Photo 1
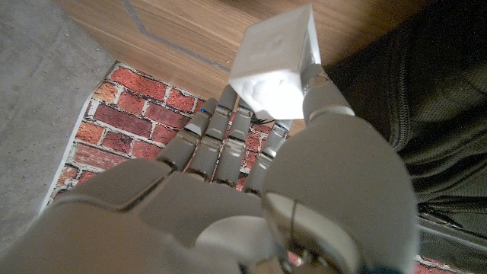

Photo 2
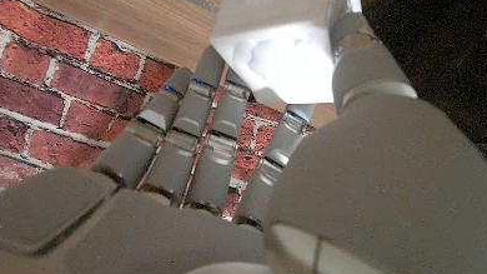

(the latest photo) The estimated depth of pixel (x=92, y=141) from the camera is 0.569 m.
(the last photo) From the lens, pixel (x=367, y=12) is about 0.239 m away.
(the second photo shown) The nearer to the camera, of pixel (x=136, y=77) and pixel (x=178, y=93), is pixel (x=178, y=93).
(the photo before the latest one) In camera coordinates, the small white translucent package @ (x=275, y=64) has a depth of 0.106 m.
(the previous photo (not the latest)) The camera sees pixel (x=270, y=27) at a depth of 0.121 m.
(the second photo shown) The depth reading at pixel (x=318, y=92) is 0.130 m.
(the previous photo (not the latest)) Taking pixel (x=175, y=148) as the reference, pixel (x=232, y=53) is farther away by 0.197 m.
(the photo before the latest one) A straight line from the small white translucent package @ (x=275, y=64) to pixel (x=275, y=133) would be 0.055 m long.
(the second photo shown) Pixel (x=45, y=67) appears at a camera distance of 0.543 m.
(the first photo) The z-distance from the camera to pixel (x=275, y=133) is 0.145 m.
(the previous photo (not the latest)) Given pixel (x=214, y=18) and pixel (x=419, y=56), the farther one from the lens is pixel (x=214, y=18).
